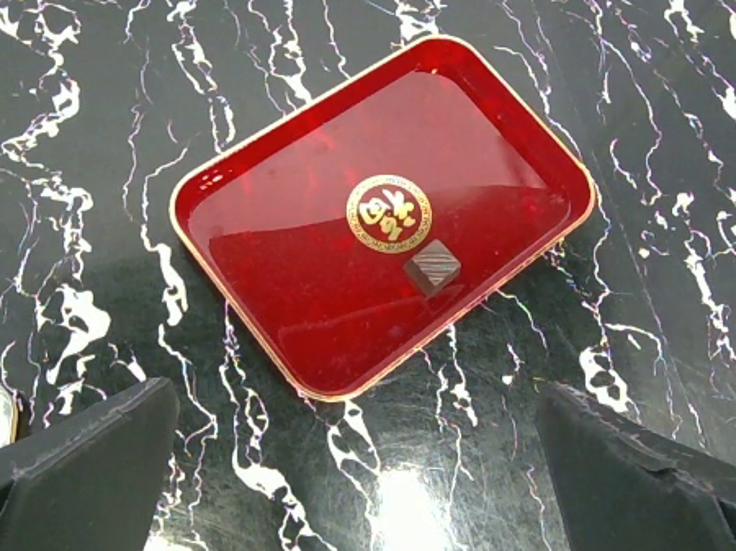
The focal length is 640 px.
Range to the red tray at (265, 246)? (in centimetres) 39.6 centimetres
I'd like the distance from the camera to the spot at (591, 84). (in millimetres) 479 millimetres
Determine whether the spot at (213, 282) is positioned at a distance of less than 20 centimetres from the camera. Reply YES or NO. NO
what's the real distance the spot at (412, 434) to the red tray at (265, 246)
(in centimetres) 14.5 centimetres
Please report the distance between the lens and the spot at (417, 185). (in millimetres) 425 millimetres
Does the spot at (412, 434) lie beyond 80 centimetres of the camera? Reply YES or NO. NO
